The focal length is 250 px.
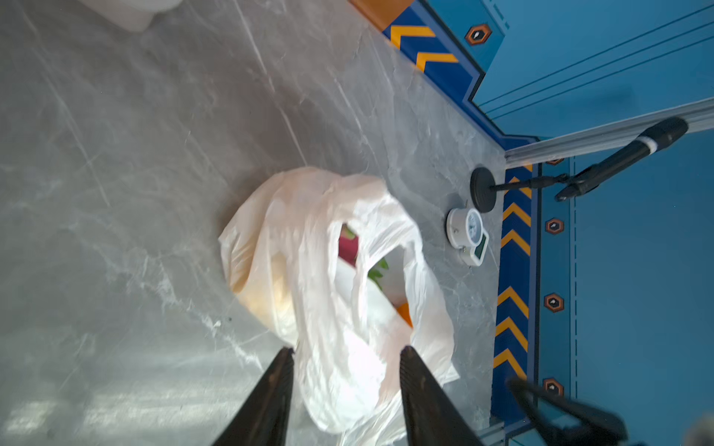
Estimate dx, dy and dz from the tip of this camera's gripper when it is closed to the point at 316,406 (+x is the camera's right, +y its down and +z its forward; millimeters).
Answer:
(-23, 81, 95)

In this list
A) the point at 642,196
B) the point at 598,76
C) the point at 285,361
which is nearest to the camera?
the point at 285,361

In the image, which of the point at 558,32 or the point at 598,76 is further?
the point at 598,76

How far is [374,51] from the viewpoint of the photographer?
1.538 feet

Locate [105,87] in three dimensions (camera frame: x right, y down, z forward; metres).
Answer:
(-0.239, -0.121, 0.246)

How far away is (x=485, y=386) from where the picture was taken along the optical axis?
63.9cm

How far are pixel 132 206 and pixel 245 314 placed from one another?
0.164 m

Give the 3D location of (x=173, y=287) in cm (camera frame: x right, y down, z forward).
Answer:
(-18.8, 7.0, 27.1)

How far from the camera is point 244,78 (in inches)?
12.80

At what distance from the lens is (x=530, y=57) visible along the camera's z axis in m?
0.509

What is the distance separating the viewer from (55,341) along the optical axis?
0.720 feet

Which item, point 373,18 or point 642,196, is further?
point 642,196

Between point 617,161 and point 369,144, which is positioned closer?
point 369,144

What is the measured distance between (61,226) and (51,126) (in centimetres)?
8.5

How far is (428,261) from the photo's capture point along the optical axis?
0.531 m

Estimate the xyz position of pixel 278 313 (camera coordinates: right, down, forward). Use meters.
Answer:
(-0.071, 0.090, 0.253)

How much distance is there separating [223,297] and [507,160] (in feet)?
2.939

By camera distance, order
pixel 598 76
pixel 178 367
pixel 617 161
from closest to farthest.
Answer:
pixel 178 367 → pixel 617 161 → pixel 598 76

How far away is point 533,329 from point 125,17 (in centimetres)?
96.4

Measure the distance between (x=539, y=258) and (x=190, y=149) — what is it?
86.6 cm

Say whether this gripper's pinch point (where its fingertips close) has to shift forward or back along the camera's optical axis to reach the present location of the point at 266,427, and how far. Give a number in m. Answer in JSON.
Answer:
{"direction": "back", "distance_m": 0.030}

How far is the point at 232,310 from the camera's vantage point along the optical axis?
30.3cm

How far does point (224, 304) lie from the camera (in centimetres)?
29.9

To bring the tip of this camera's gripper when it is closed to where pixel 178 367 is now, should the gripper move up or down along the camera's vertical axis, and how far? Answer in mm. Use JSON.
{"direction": "down", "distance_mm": 99}

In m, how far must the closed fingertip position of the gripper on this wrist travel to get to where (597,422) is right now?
0.254

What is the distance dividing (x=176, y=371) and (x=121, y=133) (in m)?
0.239

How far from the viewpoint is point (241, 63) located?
0.324 meters
